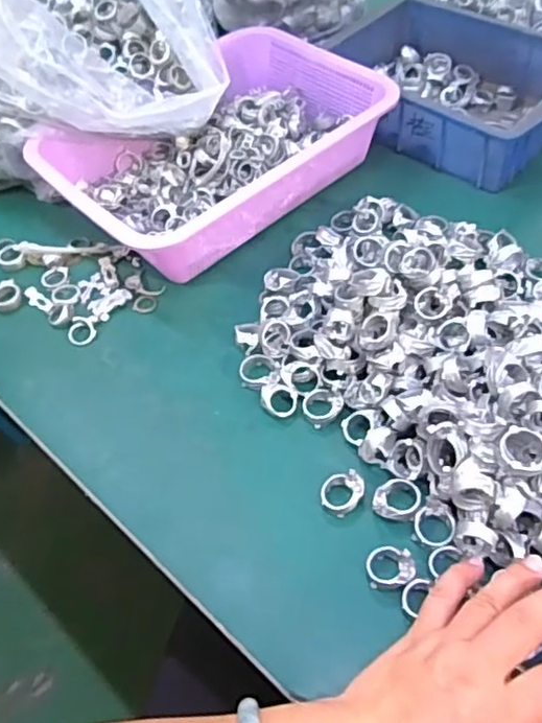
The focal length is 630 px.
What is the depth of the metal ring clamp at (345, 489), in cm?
41.2
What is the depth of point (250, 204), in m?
0.568
